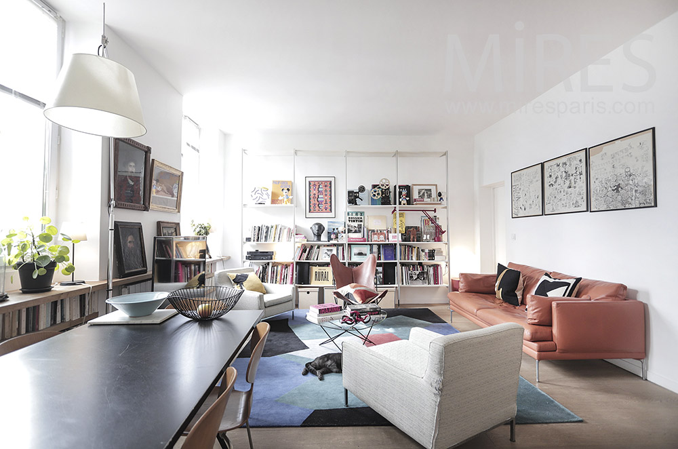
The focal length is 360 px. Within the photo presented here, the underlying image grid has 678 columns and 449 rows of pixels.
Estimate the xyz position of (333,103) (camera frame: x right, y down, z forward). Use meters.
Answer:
(-0.07, -1.66, 4.93)

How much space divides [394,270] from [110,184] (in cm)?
433

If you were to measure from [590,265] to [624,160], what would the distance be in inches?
43.2

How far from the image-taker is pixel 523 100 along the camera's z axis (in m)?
4.75

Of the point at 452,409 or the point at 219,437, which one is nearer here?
the point at 219,437

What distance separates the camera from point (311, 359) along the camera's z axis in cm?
354

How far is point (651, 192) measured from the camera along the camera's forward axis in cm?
305

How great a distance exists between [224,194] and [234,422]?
5.27 metres

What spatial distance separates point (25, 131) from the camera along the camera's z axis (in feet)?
9.30

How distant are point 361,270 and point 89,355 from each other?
438 cm

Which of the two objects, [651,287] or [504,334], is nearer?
[504,334]

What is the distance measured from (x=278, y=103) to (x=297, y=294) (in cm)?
296

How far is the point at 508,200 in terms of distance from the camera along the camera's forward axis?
538 cm

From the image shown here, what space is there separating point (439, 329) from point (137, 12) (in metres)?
4.50

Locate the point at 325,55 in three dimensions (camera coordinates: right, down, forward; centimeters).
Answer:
(-14, -169, 360)

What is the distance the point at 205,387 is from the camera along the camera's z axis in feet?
3.70

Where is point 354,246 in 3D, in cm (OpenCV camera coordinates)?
(28, 38, 623)

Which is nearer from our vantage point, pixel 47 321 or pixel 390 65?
pixel 47 321

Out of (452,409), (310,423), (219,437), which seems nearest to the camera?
(219,437)

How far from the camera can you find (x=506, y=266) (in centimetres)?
502

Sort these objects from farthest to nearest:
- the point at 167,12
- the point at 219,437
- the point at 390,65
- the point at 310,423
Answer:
the point at 390,65 → the point at 167,12 → the point at 310,423 → the point at 219,437

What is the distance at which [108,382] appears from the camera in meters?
1.14

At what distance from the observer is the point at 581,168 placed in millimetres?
3844
